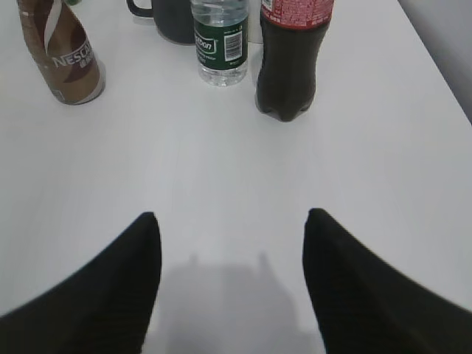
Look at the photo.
(1) how far from the cup @ [171, 14] are the gripper tips right now
Options: 18 cm | 37 cm
Solution: 37 cm
(2) In the wrist camera's image, what's the vertical gap between the bottle @ [57, 44] and the gripper's pointing direction?
Options: down: 3 cm | up: 3 cm
Solution: up: 3 cm
(3) What forward advance puts the fingertips level with the bottle @ [57, 44]?
Options: 42 cm | 15 cm | 25 cm | 9 cm
Solution: 25 cm
(4) Looking at the gripper, is the bottle @ [57, 44] off to its left or its right?
Options: left | right
Solution: left
